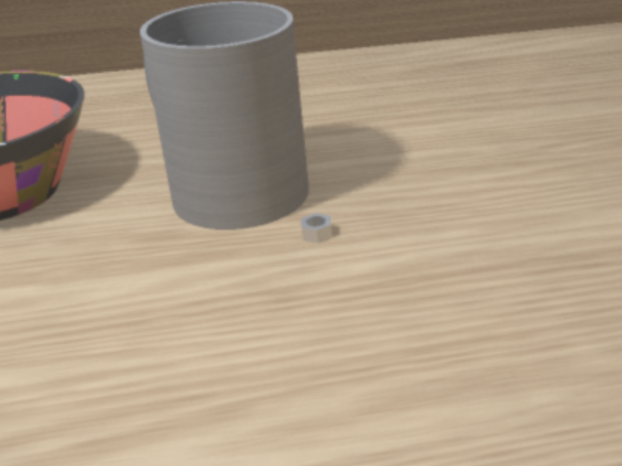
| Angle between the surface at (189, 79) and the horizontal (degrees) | 90 |
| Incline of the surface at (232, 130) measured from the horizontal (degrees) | 90 |
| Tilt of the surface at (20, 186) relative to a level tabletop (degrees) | 63 |
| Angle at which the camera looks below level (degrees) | 31 |
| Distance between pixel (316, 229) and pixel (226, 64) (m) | 0.098 |
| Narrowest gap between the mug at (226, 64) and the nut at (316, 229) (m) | 0.020 |
